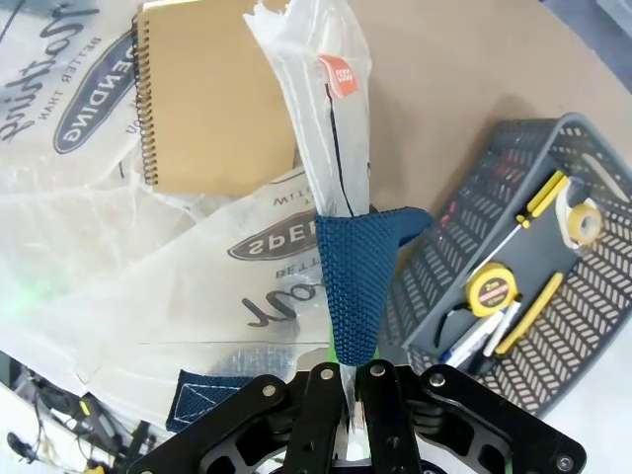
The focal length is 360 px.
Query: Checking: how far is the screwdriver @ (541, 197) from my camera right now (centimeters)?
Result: 34 cm
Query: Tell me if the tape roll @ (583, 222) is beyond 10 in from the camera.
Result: Yes
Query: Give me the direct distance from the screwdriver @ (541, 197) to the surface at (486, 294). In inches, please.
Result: 5 in
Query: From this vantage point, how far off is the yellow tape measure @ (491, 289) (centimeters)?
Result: 38 cm
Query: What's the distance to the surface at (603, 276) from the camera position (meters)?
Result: 0.32 m
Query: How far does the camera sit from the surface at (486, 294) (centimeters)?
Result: 38 cm
